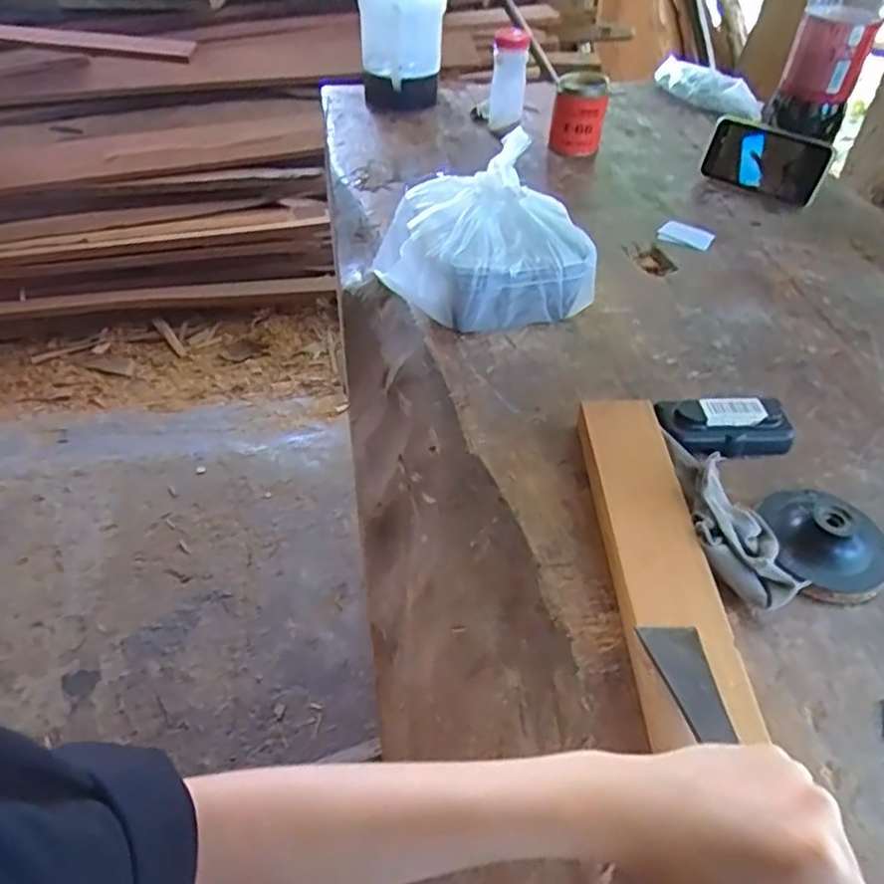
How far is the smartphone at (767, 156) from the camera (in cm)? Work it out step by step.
Edges: (710, 139), (823, 179)
Actual span parallel to the image plane ≈ 14.2 cm
Span in pixels = √((823 − 710)² + (179 − 139)²) = 120 px
Focal length ≈ 680 px
Depth = focal length × actual span / span in pixels = 680 × 14.2 / 120 = 80.5 cm
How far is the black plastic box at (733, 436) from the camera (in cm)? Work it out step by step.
Edges: (661, 426), (792, 426)
Actual span parallel to the image plane ≈ 10.5 cm
Span in pixels = 792 − 661 = 131 px
Depth = focal length × actual span / span in pixels = 680 × 10.5 / 131 = 54.5 cm
